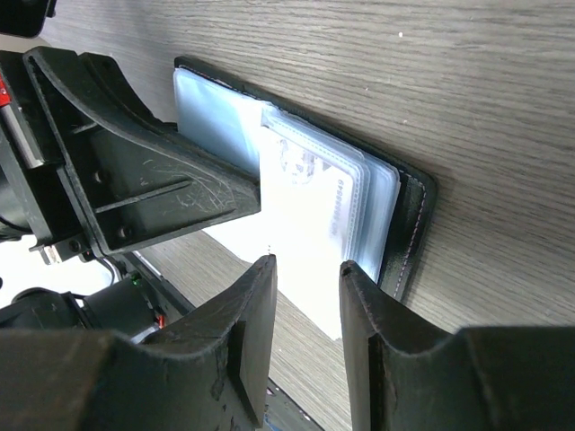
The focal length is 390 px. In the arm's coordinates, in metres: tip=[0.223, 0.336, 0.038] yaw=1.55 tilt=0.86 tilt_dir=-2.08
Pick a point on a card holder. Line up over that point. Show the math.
Card holder: pixel (418, 189)
Going straight down, the gripper lands at: (329, 254)
Gap right in the picture ≈ 0.028 m
Gap up in the picture ≈ 0.035 m
Picture right, in the arm's axes = (cos(yaw), sin(yaw)) = (cos(1.55), sin(1.55)) = (0.021, 1.000)
Picture up, in the arm's axes = (-sin(yaw), cos(yaw)) = (-1.000, 0.021)
Move = gap right × picture right + gap up × picture up = 0.028 × (0.021, 1.000) + 0.035 × (-1.000, 0.021) = (-0.034, 0.029) m
Goal = tip + move = (0.223, 0.336) + (-0.034, 0.029) = (0.189, 0.365) m
Distance to move = √((-0.034)² + 0.029²) = 0.045 m
Lined up already (within 0.02 m)? 0.045 ≥ 0.02, so no
